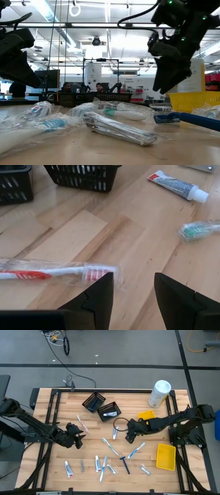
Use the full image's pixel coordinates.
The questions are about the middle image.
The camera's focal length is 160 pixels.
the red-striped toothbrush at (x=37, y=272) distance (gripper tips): 4.0 in
